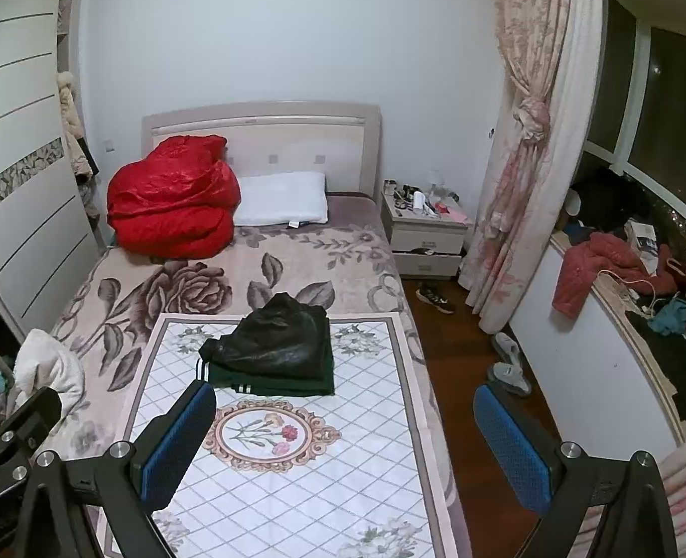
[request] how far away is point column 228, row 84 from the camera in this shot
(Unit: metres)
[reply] 1.50
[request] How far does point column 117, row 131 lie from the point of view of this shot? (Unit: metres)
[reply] 1.56
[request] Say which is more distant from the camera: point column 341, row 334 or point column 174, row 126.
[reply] point column 174, row 126
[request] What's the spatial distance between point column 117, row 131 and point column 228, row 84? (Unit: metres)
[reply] 0.88
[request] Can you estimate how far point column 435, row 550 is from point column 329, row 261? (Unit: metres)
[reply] 1.26
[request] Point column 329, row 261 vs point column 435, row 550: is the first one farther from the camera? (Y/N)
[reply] Y.
